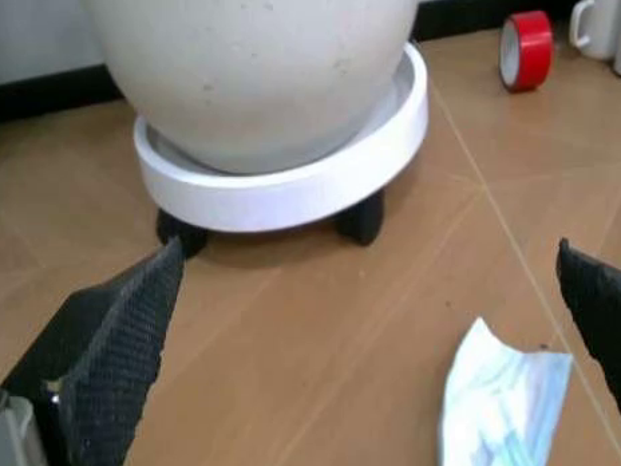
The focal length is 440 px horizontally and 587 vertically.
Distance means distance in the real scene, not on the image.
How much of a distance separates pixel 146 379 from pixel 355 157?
38.4 centimetres

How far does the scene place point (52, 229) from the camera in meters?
0.660

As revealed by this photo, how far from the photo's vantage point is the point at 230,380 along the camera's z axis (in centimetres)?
43.1

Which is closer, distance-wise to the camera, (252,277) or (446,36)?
(252,277)

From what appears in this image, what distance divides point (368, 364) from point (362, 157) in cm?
16.5

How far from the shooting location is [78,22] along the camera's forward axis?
0.902m

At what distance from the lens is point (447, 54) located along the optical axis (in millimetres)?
863

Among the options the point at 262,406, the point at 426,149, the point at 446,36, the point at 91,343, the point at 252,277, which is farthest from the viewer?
the point at 446,36

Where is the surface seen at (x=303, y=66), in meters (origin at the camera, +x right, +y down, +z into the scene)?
(-0.006, -0.115, 0.403)

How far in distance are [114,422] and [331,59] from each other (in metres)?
0.360

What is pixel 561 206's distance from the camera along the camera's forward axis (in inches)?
20.68

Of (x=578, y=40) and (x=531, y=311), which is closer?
(x=531, y=311)

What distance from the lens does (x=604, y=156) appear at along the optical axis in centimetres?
57.9

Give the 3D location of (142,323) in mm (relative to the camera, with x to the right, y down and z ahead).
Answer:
(-38, 15, 99)

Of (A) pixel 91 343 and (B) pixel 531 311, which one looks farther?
(B) pixel 531 311

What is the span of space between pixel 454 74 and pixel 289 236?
1.440 feet

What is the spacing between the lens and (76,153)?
0.816 meters

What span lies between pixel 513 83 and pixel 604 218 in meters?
0.272

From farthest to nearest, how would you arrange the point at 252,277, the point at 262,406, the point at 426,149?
the point at 426,149
the point at 252,277
the point at 262,406

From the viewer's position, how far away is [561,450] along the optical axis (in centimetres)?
33.8

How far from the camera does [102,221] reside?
2.146 ft

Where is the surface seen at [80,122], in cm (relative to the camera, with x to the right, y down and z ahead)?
(-47.3, -17.0, 90.7)

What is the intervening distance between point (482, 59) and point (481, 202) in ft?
1.195
